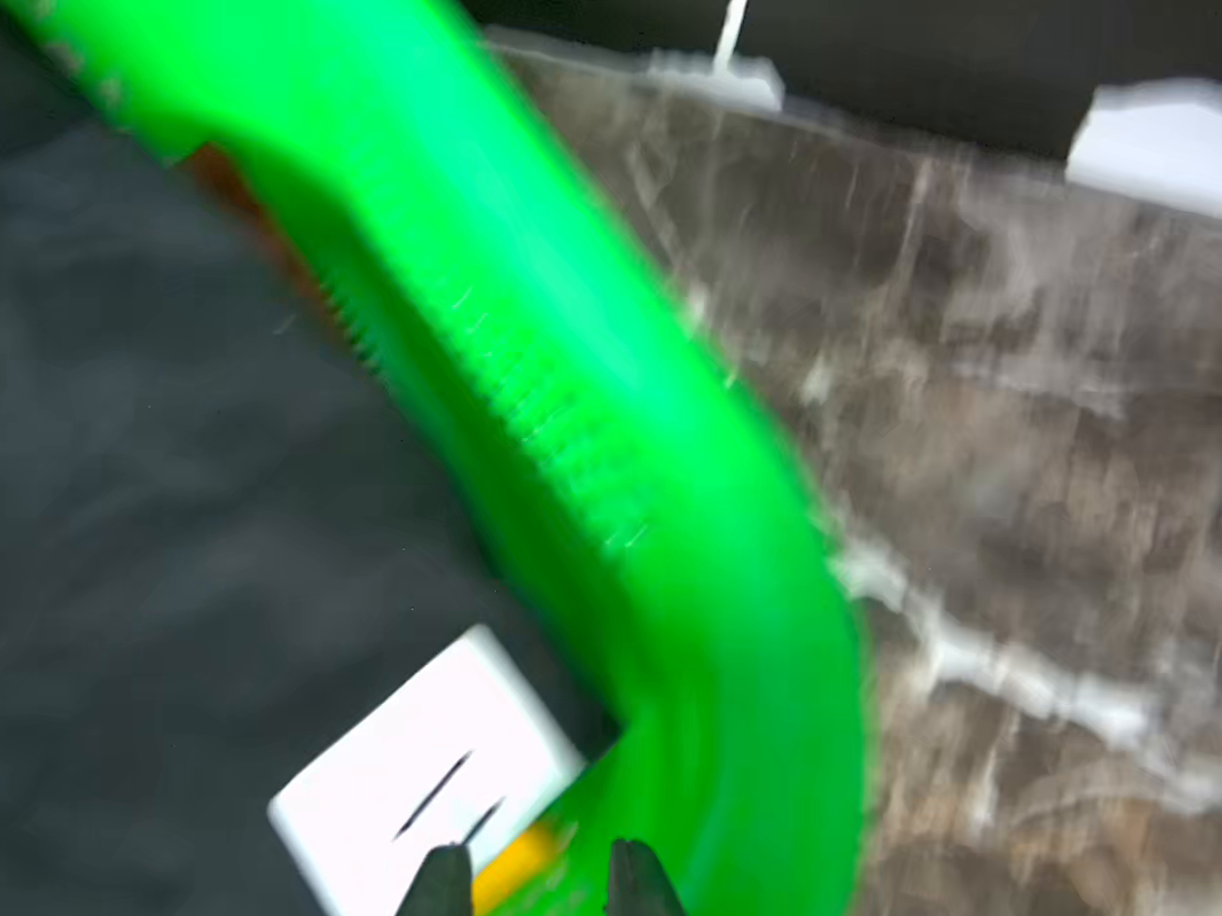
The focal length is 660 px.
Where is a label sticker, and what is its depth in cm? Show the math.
Location: (451, 767)
Edges: (309, 882), (538, 698)
Apparent size = √((538 − 309)² + (882 − 698)²) = 294 px
Physical size ≈ 5.2 cm
Distance from the camera = focal length × physical size ÷ apparent size = 660 × 5.2 ÷ 294 = 11.7 cm
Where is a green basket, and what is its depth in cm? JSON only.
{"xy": [255, 22], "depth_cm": 15.5}
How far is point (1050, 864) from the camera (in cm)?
17.0
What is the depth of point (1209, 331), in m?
0.193
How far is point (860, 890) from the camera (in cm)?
17.4
